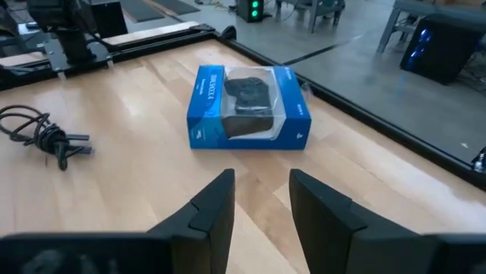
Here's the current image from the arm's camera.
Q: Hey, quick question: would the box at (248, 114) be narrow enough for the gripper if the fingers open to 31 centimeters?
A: yes
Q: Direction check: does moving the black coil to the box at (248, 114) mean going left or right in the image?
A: right
